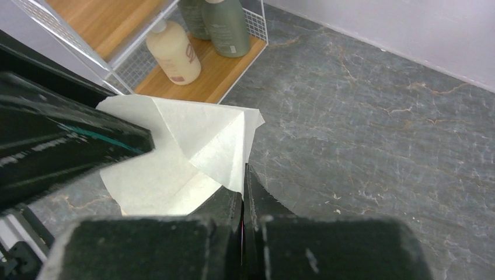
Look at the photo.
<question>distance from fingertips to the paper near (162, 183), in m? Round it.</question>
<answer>0.05 m.</answer>
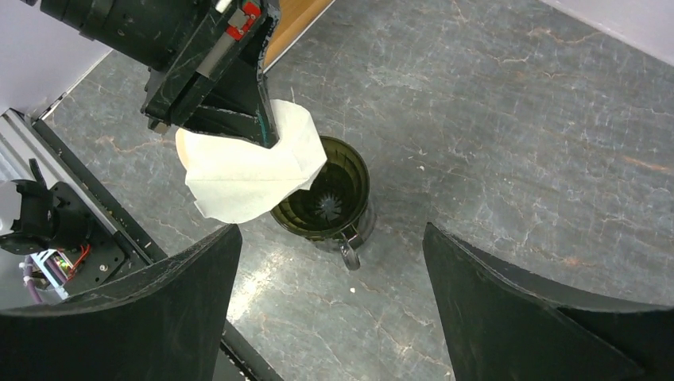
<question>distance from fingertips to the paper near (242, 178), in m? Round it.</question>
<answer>0.13 m.</answer>
